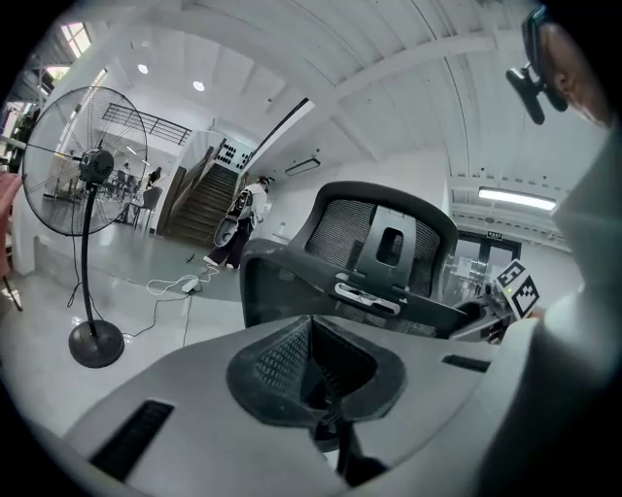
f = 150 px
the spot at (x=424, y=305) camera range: 17.6 centimeters
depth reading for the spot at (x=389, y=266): 16.3 centimeters
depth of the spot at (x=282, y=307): 30.1 centimeters
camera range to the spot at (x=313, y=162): 251.3 centimeters
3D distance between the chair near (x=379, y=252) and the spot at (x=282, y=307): 23.0 centimeters
